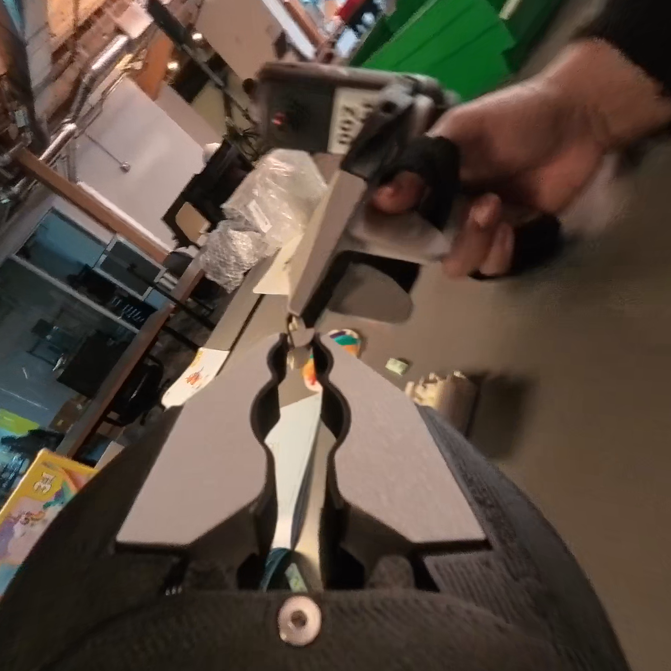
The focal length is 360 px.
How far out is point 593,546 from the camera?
0.430ft

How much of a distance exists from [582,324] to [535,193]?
7.3 cm

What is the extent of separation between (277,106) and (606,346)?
0.222m

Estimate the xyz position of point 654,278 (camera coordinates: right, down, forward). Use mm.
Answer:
(139, -23, 180)

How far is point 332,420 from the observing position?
107mm

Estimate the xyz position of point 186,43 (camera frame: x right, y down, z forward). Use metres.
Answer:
(-1.129, -2.119, 2.823)

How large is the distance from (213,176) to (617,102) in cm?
212.5

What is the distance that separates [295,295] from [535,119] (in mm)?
145

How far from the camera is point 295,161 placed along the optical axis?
582 millimetres

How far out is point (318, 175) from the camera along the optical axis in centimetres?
60.7

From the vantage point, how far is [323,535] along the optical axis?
0.212 metres

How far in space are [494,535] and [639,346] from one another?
143 mm

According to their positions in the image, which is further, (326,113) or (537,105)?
(326,113)

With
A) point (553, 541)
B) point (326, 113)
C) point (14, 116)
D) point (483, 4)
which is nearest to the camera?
point (553, 541)

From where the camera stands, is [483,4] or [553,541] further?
[483,4]

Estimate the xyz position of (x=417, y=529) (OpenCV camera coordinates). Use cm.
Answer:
(1.4, 3.6, 6.4)

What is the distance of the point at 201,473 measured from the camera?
0.071 metres

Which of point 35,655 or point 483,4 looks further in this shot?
point 483,4

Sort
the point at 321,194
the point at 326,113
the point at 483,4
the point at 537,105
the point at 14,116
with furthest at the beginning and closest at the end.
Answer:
1. the point at 14,116
2. the point at 321,194
3. the point at 483,4
4. the point at 326,113
5. the point at 537,105

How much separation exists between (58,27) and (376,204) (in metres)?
5.968

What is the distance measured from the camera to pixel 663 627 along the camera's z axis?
0.109 metres

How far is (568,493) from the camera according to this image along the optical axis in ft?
0.481

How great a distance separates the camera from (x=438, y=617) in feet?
0.158
